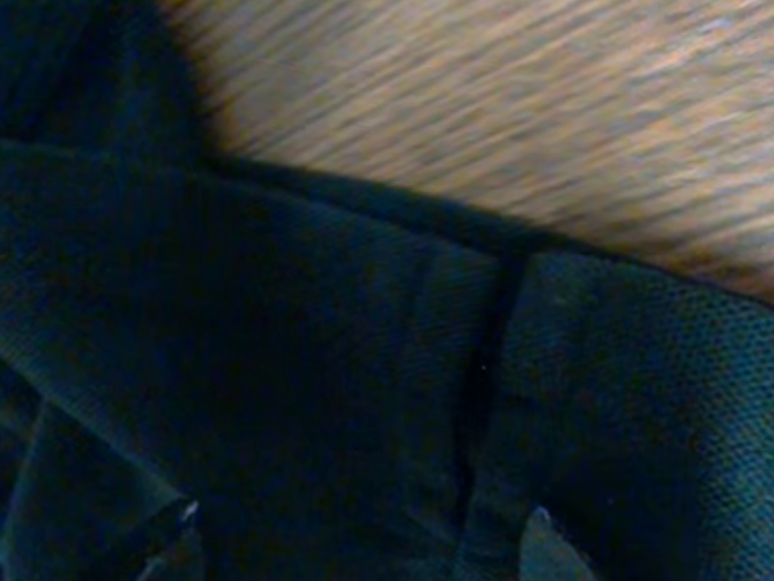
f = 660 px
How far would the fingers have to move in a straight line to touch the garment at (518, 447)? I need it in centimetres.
Estimated at 2.6 centimeters.

